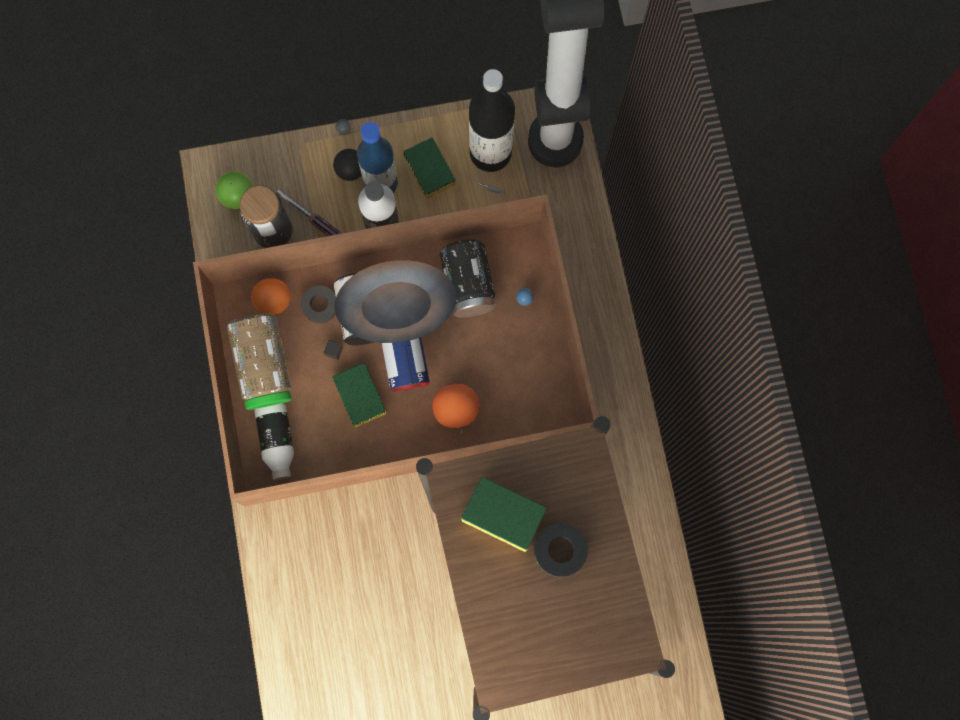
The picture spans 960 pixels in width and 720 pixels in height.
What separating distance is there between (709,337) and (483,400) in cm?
39.5

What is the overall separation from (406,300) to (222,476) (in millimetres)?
1041

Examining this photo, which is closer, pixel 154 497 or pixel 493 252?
pixel 493 252

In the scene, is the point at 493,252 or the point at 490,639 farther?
the point at 493,252

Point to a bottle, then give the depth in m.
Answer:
[491, 124], 1.977 m

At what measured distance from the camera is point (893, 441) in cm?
286.2

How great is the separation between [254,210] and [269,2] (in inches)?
51.02

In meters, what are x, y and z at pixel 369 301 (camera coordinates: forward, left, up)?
(1.998, 0.182, 0.096)

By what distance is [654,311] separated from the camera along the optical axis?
95.60 inches

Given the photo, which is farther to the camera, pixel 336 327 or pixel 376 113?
pixel 376 113

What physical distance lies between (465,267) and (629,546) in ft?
2.33

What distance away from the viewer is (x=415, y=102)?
3.04 meters

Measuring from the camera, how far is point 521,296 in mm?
2088

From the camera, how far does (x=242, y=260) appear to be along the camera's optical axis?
202.7 cm

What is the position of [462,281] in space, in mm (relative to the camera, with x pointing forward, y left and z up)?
(2043, 29, 132)

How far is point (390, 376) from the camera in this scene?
1.98m

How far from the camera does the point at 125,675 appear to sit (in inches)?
107.99

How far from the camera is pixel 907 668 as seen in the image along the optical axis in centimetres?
275.1
